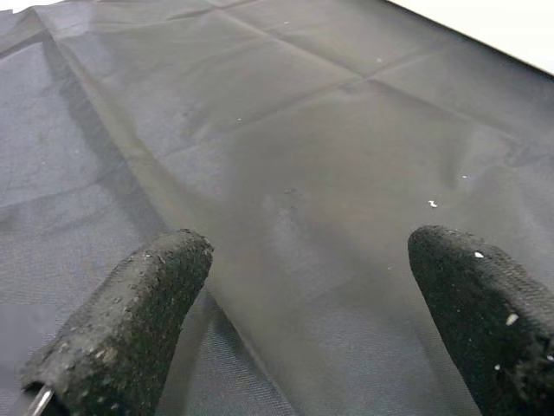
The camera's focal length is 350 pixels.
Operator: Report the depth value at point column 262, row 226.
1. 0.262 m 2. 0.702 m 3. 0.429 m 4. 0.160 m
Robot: 4
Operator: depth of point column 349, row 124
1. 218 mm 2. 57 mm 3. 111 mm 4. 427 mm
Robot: 1
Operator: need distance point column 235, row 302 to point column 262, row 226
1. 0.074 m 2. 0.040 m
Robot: 2
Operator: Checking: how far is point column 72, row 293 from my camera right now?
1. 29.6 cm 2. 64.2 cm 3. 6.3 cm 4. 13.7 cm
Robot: 4
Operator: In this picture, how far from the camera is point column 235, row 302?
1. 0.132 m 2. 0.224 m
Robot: 1
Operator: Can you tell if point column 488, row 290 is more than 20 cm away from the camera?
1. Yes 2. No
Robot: 2
